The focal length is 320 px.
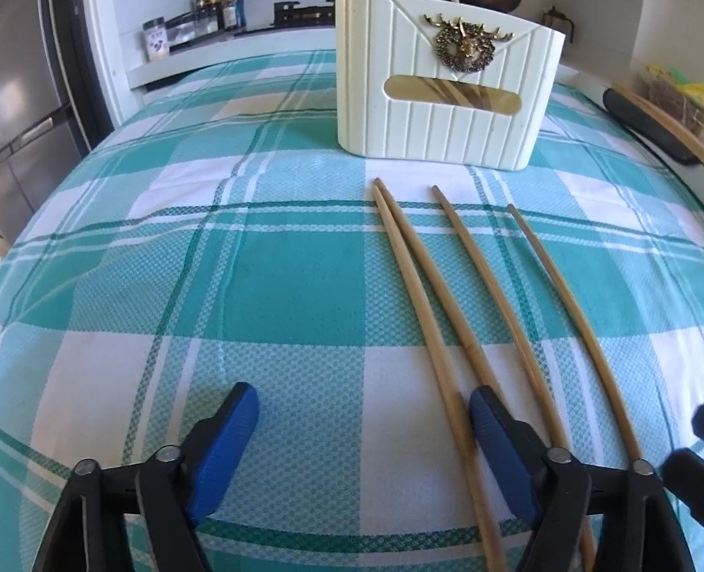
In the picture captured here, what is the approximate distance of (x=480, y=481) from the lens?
0.093m

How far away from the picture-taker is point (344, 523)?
0.285ft

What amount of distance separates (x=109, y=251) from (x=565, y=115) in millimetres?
571

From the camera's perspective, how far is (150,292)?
150 mm

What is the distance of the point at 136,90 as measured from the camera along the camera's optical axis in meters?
0.529

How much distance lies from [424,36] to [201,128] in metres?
0.246

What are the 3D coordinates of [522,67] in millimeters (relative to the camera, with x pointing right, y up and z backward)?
(111, 149, -156)

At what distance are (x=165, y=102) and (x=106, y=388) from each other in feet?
1.572

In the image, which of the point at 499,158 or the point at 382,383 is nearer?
the point at 382,383

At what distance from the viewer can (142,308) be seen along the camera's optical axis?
0.144m

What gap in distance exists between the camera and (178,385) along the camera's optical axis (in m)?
0.118

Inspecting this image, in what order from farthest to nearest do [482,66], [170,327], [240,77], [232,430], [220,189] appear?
[240,77], [220,189], [482,66], [170,327], [232,430]

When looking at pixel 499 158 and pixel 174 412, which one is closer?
pixel 174 412

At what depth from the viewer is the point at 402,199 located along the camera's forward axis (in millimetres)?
194

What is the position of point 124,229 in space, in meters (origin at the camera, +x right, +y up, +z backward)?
(-0.164, 0.043, -0.187)

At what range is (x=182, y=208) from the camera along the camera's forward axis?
0.639ft

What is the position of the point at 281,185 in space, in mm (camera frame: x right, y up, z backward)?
(-47, 67, -204)

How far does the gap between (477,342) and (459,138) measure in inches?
6.15

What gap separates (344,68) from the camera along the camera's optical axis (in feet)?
0.596

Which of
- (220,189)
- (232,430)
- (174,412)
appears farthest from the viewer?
(220,189)

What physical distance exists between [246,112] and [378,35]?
204 mm

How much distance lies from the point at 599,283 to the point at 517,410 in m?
0.108

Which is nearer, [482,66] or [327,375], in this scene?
[327,375]
